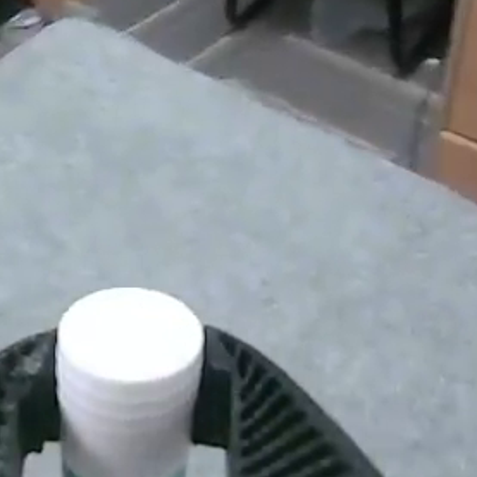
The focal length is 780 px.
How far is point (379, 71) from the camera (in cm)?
163.3
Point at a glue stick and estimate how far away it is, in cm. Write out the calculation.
Location: (131, 343)
Opposite edges: (63, 465), (182, 470)
Apparent size = sqrt((182 - 63)^2 + (470 - 465)^2) = 119 px
True size: about 1.9 cm
Depth = focal length * true size / apparent size = 780 * 1.9 / 119 = 12.5 cm
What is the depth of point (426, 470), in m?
0.395
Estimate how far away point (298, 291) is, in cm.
47.9
